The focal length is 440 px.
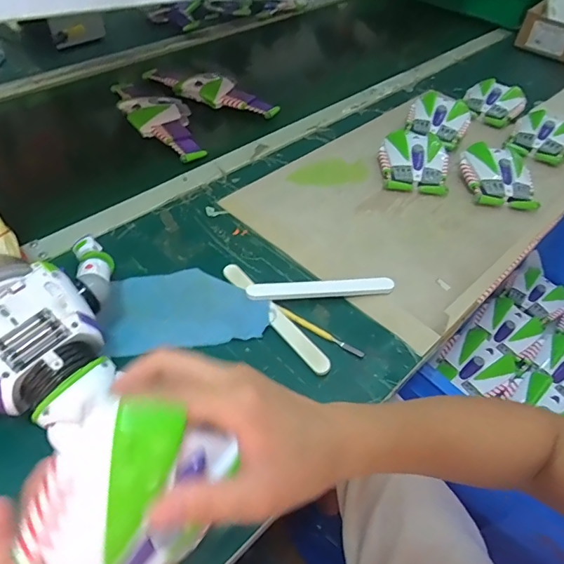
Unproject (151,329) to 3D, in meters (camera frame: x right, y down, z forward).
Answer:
(-0.140, 0.051, 0.476)

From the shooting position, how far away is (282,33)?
116.6 cm

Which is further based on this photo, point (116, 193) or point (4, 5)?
point (116, 193)

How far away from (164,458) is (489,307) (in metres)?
0.710

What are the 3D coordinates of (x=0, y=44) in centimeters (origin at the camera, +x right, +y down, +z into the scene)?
(-57.6, -48.6, 90.8)

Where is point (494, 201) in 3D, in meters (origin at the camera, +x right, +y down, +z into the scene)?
(0.305, -0.115, 0.637)

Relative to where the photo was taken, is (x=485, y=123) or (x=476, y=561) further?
(x=485, y=123)

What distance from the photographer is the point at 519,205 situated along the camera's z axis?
0.636m

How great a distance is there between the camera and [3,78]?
84.1cm

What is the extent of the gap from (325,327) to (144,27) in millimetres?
944

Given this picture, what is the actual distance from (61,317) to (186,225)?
0.248 metres

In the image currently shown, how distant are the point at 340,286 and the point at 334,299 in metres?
0.017

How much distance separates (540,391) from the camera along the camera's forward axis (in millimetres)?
663

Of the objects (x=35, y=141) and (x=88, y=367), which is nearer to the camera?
(x=88, y=367)

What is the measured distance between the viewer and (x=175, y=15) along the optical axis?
3.400 ft

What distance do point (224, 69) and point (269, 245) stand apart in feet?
2.498

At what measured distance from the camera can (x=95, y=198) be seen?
1306 mm

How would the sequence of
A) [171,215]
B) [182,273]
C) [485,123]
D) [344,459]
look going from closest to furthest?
[344,459], [182,273], [171,215], [485,123]

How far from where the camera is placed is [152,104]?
74.5 centimetres

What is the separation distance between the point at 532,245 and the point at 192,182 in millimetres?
482

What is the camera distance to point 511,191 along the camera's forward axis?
639 mm

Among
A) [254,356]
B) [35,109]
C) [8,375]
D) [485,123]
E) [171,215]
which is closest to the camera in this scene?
[8,375]

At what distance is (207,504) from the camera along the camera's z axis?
0.655 ft
